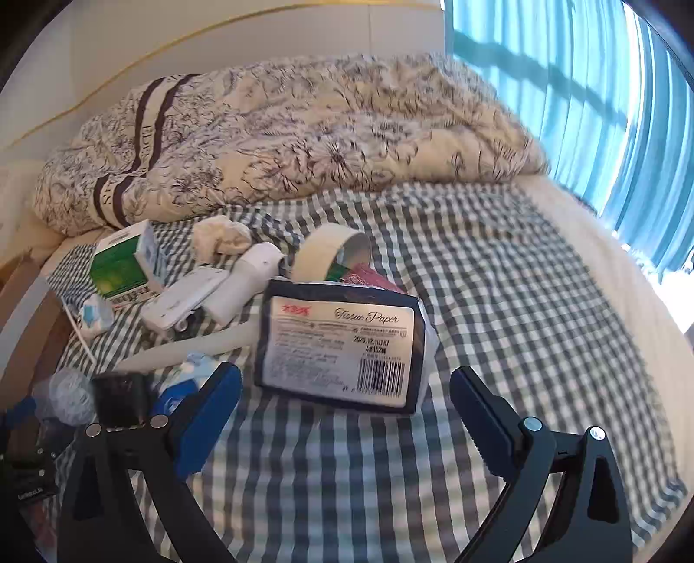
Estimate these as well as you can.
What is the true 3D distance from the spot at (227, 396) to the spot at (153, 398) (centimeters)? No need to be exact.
16 cm
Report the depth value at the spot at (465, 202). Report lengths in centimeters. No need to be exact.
34 cm
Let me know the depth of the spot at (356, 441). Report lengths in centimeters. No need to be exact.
16 cm
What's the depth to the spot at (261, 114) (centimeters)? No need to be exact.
50 cm
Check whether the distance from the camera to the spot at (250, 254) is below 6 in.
No
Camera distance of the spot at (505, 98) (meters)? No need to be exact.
0.92 m
